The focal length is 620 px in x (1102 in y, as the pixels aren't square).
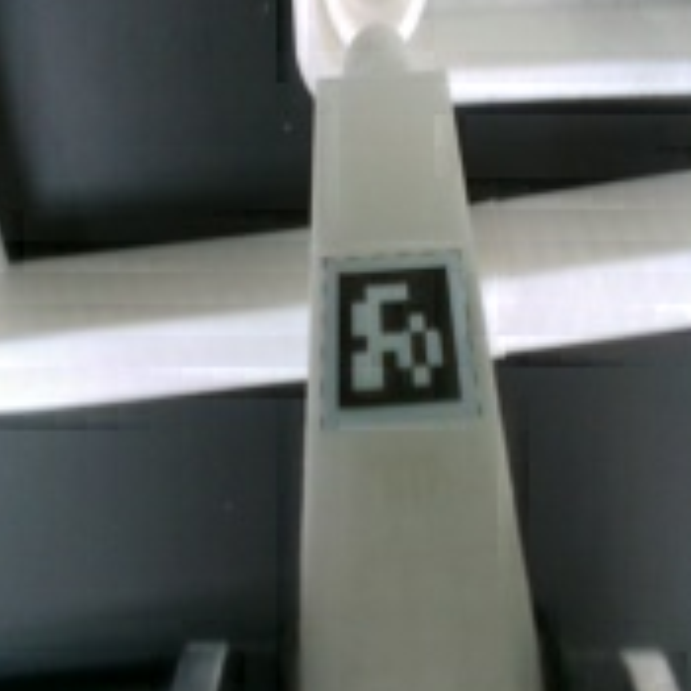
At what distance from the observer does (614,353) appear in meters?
0.279

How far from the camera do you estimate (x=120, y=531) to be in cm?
32.3

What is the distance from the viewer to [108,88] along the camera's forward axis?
239 mm

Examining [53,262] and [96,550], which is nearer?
[53,262]

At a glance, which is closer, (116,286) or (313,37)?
(313,37)

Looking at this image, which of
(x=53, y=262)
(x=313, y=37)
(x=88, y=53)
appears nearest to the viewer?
(x=313, y=37)

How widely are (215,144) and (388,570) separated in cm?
18.5

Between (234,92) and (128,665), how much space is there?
0.212m

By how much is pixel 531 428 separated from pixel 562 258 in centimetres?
7.6

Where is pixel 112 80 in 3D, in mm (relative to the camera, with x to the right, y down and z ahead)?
(-86, -55, 238)

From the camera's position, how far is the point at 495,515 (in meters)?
0.083

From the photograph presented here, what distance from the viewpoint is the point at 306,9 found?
19.8 centimetres

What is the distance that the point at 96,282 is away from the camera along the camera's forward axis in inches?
10.10

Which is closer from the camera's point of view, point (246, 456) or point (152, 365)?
point (152, 365)

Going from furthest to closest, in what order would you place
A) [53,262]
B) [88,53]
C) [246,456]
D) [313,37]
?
[246,456]
[53,262]
[88,53]
[313,37]

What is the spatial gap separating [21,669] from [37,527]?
0.070 metres

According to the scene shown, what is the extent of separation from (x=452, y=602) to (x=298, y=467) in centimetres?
23.1

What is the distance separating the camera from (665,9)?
21.9 centimetres

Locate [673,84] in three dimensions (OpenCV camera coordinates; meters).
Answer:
(0.108, -0.049, 0.203)

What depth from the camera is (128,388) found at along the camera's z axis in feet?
0.823

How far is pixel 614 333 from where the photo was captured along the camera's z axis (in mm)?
236

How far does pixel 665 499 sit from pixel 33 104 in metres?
0.303

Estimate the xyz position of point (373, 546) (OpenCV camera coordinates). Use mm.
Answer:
(4, 15, 82)
